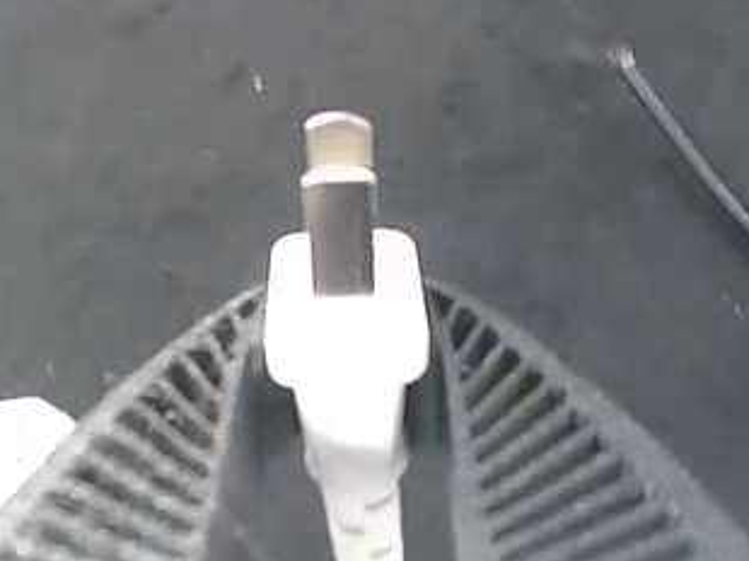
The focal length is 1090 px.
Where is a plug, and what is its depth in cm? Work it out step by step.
Location: (349, 330)
Endpoints: (266, 357), (426, 357)
Apparent size = 426 - 266 = 160 px
True size ≈ 1.7 cm
Depth = focal length * true size / apparent size = 1090 * 1.7 / 160 = 11.6 cm
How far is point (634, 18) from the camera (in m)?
0.234
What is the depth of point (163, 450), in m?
0.099
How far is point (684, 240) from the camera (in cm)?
20.9
